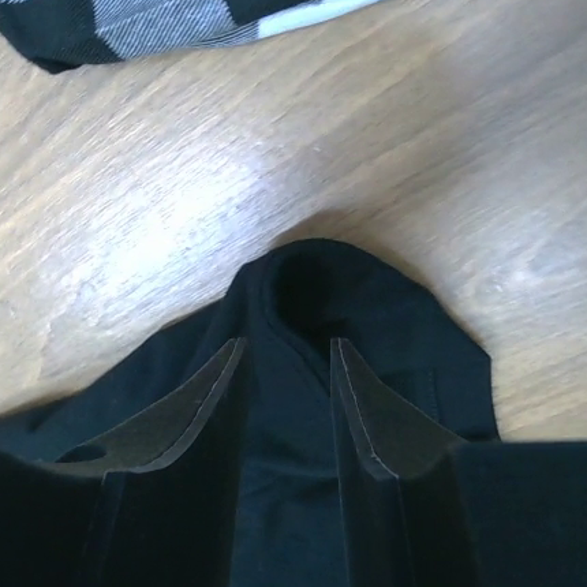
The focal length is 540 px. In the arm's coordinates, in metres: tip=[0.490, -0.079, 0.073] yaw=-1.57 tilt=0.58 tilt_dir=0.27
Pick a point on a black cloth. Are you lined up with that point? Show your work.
Black cloth: pixel (316, 291)
Where the gripper would land: (314, 296)
Error right in the image ≈ 0.001 m
Error up in the image ≈ 0.002 m
Image right, in the arm's axes = (cos(yaw), sin(yaw)) = (cos(-1.57), sin(-1.57)) = (0.001, -1.000)
Image up, in the arm's axes = (-sin(yaw), cos(yaw)) = (1.000, 0.001)
Move = error right × image right + error up × image up = 0.001 × (0.001, -1.000) + 0.002 × (1.000, 0.001) = (0.002, -0.001) m
Goal = tip + move = (0.490, -0.079) + (0.002, -0.001) = (0.492, -0.080) m
Distance to move = √(0.002² + (-0.001)²) = 0.002 m
Lined up (within 0.02 m)? 0.002 < 0.02, so yes
